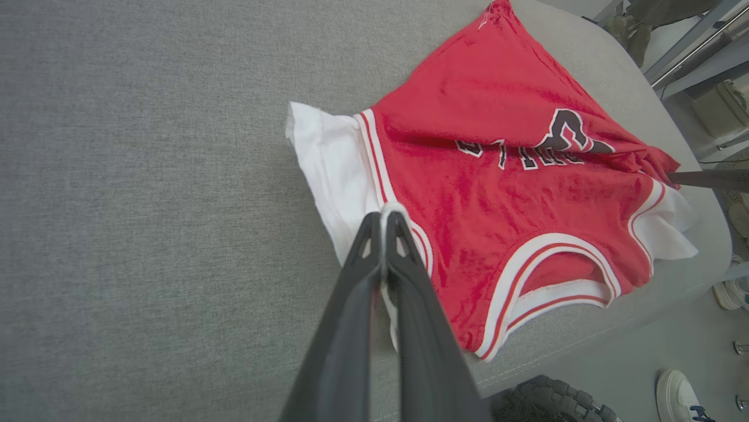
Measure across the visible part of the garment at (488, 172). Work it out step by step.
Actual size ≈ 24.5 cm
Opposite edges: (430, 55), (556, 307)
Size in pixels = √((556 − 430)² + (307 − 55)²) = 282 px
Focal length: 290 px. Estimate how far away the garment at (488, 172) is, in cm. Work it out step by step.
Distance = focal length × actual size ÷ size in pixels = 290 × 24.5 ÷ 282 = 25.2 cm
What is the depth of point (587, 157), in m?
0.29
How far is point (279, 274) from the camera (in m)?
0.17
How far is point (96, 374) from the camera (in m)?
0.13
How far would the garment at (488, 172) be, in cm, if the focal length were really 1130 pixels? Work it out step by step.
Distance = focal length × actual size ÷ size in pixels = 1130 × 24.5 ÷ 282 = 98.2 cm
